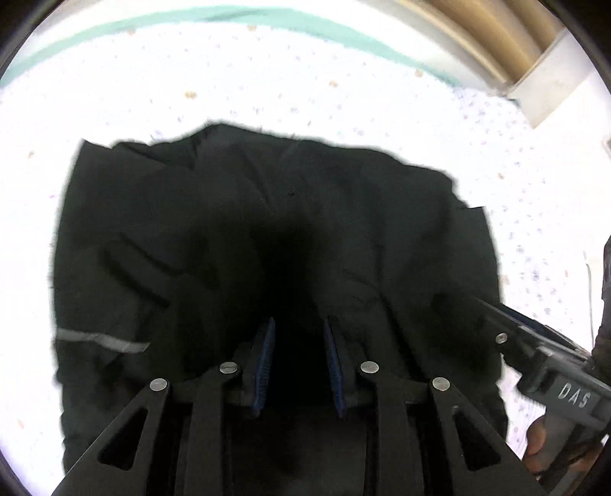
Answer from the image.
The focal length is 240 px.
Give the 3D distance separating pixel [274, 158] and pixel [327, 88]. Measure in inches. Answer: About 8.8 inches.
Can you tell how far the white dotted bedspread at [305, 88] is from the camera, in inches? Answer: Somewhere near 11.8 inches.
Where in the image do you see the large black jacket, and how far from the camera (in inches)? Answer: [237, 237], 6.8 inches
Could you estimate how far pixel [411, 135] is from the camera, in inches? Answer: Around 13.3 inches.
